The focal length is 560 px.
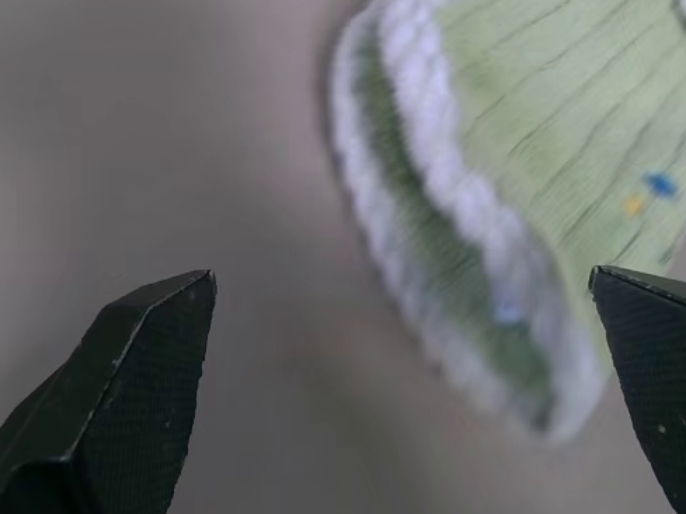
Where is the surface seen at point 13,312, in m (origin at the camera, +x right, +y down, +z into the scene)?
(-0.057, 0.010, 0.097)

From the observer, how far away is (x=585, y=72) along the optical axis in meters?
0.174

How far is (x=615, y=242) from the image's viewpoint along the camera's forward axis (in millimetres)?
163

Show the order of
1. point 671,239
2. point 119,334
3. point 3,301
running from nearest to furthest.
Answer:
point 119,334
point 3,301
point 671,239

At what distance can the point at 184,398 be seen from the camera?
0.086m

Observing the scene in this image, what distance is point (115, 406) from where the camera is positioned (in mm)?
64

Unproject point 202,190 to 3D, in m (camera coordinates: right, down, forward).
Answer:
(-0.029, -0.014, 0.114)

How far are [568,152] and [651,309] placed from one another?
89 millimetres

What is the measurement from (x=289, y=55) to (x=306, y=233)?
4.3 cm

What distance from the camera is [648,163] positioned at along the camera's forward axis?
179 millimetres

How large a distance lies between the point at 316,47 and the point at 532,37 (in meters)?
0.075

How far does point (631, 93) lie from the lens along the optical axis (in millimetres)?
182

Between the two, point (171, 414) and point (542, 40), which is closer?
point (171, 414)

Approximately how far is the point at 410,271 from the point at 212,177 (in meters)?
0.049

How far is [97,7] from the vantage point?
0.116 metres

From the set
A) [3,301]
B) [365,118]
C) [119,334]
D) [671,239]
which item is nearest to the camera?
[119,334]

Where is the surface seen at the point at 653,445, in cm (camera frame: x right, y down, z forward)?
(4.7, 2.8, 8.3)

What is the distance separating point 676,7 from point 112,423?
24.0cm

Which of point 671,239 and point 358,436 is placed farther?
point 671,239

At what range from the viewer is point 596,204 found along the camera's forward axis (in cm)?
16.1

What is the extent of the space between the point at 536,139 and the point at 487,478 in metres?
0.091

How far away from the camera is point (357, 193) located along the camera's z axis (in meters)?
0.126
